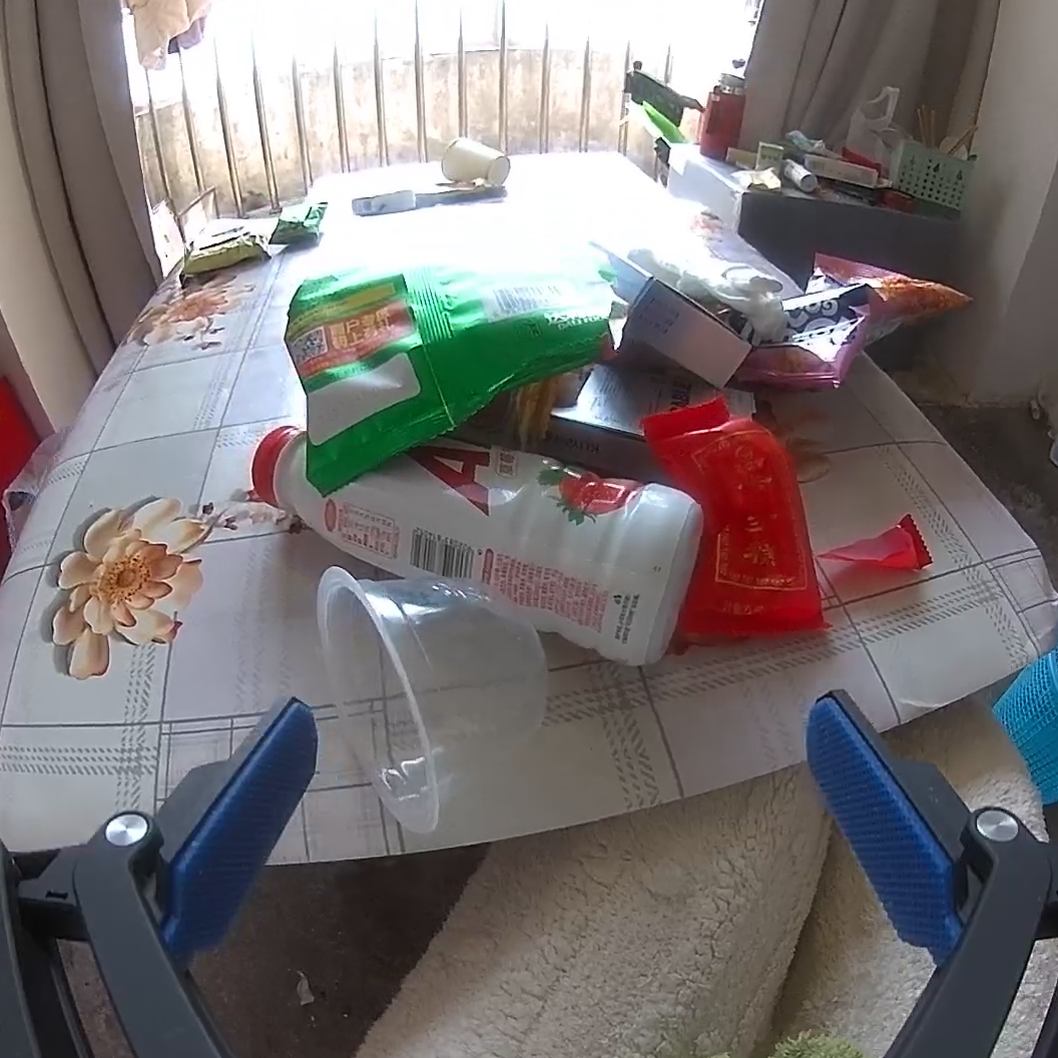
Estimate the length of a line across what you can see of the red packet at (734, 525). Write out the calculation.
Real size ≈ 10.4 cm
Endpoints: (713, 398), (753, 638)
Apparent size = √((753 − 713)² + (638 − 398)²) = 243 px
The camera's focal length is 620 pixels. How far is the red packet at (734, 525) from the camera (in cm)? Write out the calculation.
Distance from the camera = focal length × real size ÷ apparent size = 620 × 10.4 ÷ 243 = 26.5 cm
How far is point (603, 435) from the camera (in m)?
0.28
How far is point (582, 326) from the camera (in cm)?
22.8
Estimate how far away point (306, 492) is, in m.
0.25
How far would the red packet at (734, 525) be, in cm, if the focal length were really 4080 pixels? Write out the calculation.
Distance from the camera = focal length × real size ÷ apparent size = 4080 × 10.4 ÷ 243 = 174.6 cm
